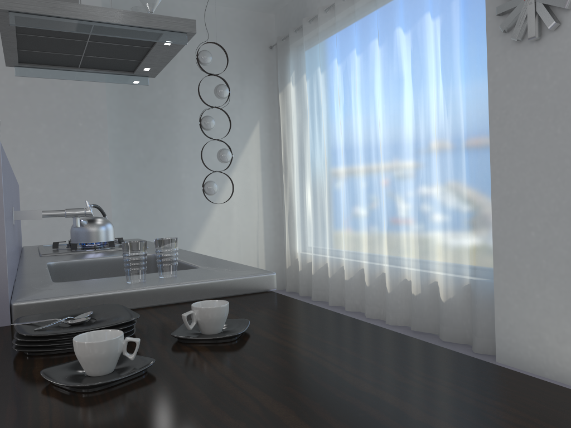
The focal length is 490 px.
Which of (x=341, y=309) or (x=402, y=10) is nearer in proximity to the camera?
(x=402, y=10)

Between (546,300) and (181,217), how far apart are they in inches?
155

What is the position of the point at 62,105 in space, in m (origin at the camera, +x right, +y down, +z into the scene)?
(-1.96, -0.96, 4.35)

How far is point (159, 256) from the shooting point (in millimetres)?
1490

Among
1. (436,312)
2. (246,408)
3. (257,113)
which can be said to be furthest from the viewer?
(257,113)

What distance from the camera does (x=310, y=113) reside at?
539cm

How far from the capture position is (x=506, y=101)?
10.3 ft

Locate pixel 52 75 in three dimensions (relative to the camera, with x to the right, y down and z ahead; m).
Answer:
(-1.48, -0.88, 3.14)

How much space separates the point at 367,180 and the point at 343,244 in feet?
2.46

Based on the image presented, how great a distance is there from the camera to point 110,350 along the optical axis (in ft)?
2.58

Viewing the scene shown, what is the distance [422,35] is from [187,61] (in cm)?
291

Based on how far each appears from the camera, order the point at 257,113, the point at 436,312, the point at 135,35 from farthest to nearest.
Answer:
1. the point at 257,113
2. the point at 436,312
3. the point at 135,35

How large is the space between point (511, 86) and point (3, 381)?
3152mm

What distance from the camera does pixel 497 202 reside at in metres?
3.23

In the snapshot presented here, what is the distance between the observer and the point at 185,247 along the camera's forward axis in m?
5.75

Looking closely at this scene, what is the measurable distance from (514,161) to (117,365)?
291 cm

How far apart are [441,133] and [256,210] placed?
2.95 meters

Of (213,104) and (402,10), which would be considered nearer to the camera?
(402,10)

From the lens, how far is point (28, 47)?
9.01ft

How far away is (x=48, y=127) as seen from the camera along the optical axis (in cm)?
430

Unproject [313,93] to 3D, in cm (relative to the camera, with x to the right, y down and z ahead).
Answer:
(30, -130, 537)

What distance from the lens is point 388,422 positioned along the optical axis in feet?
1.97
